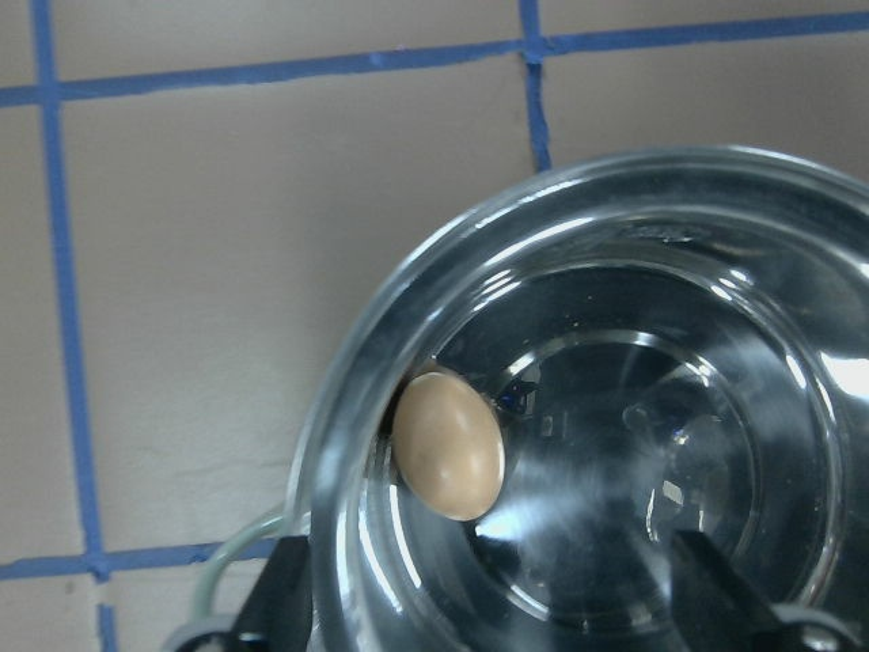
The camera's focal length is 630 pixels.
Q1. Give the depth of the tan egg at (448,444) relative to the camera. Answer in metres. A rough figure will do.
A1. The distance from the camera to the tan egg at (448,444) is 0.25 metres.

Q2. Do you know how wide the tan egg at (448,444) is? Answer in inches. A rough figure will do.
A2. To grasp the tan egg at (448,444), the gripper must open about 2 inches.

